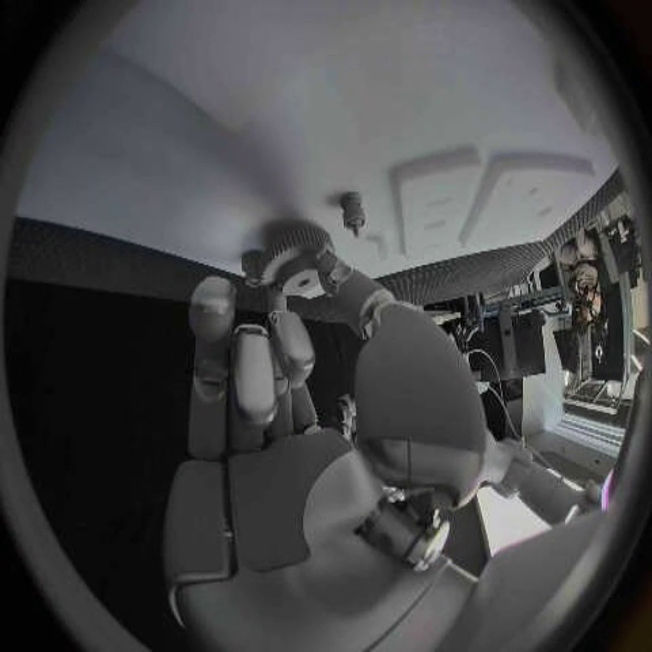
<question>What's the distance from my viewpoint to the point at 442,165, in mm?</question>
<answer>70 mm</answer>
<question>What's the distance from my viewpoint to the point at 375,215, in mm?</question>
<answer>119 mm</answer>
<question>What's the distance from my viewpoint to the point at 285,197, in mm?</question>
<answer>96 mm</answer>
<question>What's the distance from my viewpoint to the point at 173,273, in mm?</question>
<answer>146 mm</answer>
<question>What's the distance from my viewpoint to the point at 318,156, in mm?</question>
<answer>73 mm</answer>
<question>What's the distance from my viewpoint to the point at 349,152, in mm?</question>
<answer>72 mm</answer>
